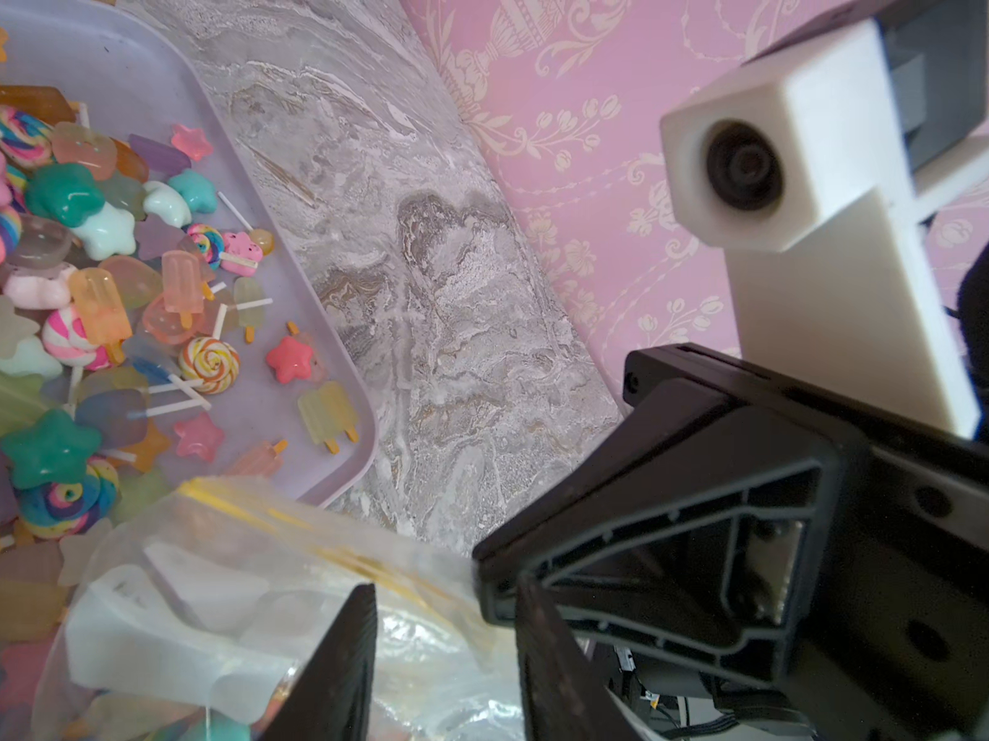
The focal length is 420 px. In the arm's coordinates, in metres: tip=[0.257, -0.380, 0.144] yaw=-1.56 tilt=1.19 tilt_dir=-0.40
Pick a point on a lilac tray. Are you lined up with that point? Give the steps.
Lilac tray: at (80, 47)
Where the gripper would land if it went straight down: (408, 603)
Offset right in the image ~ -0.138 m
Offset up in the image ~ 0.234 m
Image right, in the arm's axes = (cos(yaw), sin(yaw)) = (cos(-1.56), sin(-1.56)) = (0.011, -1.000)
Image up, in the arm's axes = (-sin(yaw), cos(yaw)) = (1.000, 0.011)
Move = offset right * image right + offset up * image up = -0.138 * (0.011, -1.000) + 0.234 * (1.000, 0.011) = (0.232, 0.141) m
New position = tip + move = (0.257, -0.380) + (0.232, 0.141) = (0.489, -0.239) m
Length of the move = sqrt(0.232**2 + 0.141**2) = 0.271 m
Lined up (within 0.02 m)? 0.271 >= 0.02, so no
